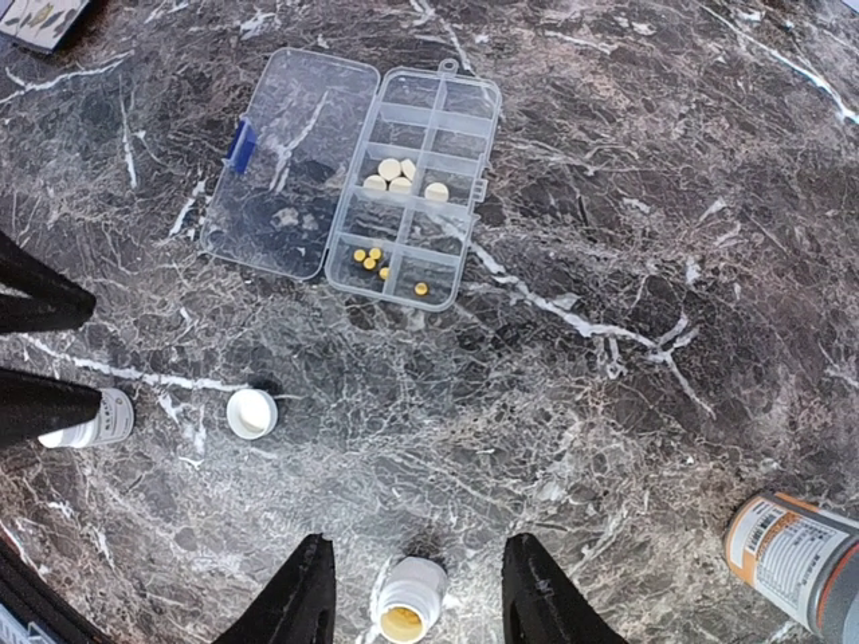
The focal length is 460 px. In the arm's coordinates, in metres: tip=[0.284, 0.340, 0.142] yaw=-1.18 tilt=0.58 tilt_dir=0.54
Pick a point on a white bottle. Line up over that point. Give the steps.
White bottle: pixel (412, 593)
Where the gripper would land: (445, 459)
Offset right in the image ≈ -0.013 m
Offset up in the image ≈ -0.056 m
Image right, in the arm's axes = (cos(yaw), sin(yaw)) = (cos(-1.18), sin(-1.18)) = (0.381, -0.925)
Image up, in the arm's axes = (-sin(yaw), cos(yaw)) = (0.925, 0.381)
Move = offset right · image right + offset up · image up = -0.013 · (0.381, -0.925) + (-0.056) · (0.925, 0.381) = (-0.057, -0.009) m
Target = tip + move = (0.284, 0.340) + (-0.057, -0.009) = (0.227, 0.331) m
Length of the move = √((-0.057)² + (-0.009)²) = 0.058 m
Lined up to begin with (within 0.02 m)? 0.058 ≥ 0.02, so no
